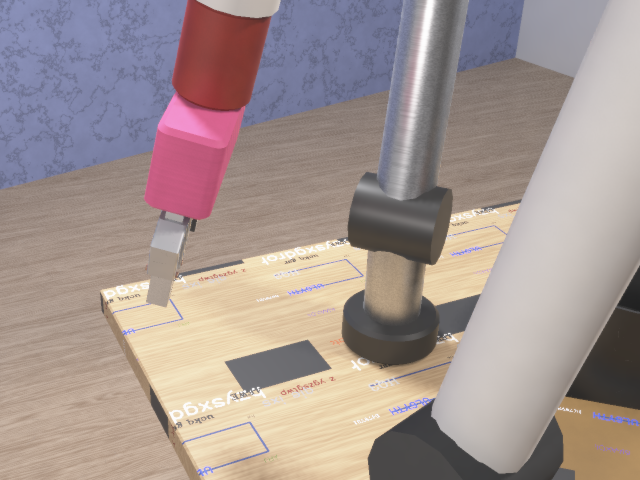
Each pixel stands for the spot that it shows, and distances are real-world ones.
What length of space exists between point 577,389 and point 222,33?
48.4cm

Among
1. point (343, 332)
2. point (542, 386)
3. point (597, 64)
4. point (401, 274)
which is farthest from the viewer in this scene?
point (343, 332)

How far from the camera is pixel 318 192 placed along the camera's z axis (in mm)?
2917

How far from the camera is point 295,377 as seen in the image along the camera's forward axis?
2.783 feet

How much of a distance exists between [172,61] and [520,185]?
49.84 inches

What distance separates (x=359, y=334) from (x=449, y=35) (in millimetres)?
295

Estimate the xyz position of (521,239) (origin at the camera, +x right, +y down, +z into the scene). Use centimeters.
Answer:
(9.3, 0.0, 41.0)

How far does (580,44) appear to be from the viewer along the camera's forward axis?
3.988 meters

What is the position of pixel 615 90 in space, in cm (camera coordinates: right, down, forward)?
(11.6, -5.9, 34.9)

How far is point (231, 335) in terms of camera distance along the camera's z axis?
903 millimetres

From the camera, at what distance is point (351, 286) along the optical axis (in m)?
0.994

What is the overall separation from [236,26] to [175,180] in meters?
0.106

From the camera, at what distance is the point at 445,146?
3.299 metres

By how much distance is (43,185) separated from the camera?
2.872 m

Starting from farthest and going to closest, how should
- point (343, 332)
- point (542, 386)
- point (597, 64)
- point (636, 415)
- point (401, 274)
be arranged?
point (343, 332), point (401, 274), point (636, 415), point (542, 386), point (597, 64)

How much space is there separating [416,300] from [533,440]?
1.296 feet

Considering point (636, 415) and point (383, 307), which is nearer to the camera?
point (636, 415)

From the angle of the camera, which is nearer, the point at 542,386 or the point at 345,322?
the point at 542,386

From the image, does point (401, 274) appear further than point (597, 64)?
Yes

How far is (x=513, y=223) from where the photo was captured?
42.5cm

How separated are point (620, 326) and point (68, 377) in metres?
1.528

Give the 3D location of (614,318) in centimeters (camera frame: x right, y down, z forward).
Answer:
(25.6, 6.8, 77.4)

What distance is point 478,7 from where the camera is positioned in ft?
13.013
